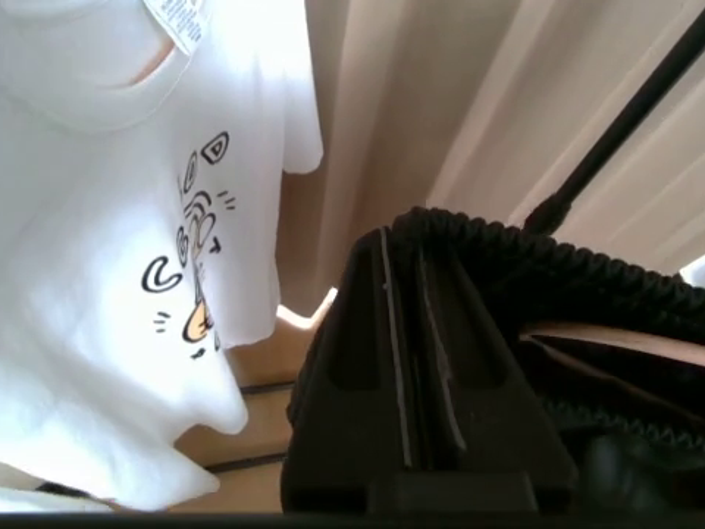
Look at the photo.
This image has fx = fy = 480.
need distance the surface at [225, 41] to the surface at [215, 177]
Around 14.4 cm.
The surface at [482, 202] from the surface at [24, 194], distance?
It comes to 89.7 cm.
Tell me which of the surface at [335, 241] and the surface at [259, 113] is more distant from the lens.
I think the surface at [335, 241].
What's the distance to the surface at [482, 202] from the camera position?
100.9 cm, roughly.
From the camera, how far is the surface at [215, 177]?
Estimated at 46.5 cm.
I want to know how far the surface at [696, 241] is from the camera.
Somewhere near 133.0 cm.
checking depth order, the surface at [24, 194] or the surface at [225, 41] nearer the camera?
Going with the surface at [24, 194].
How much is the distance from the surface at [259, 113] to the surface at [696, 241]?
Looks like 138.2 cm.
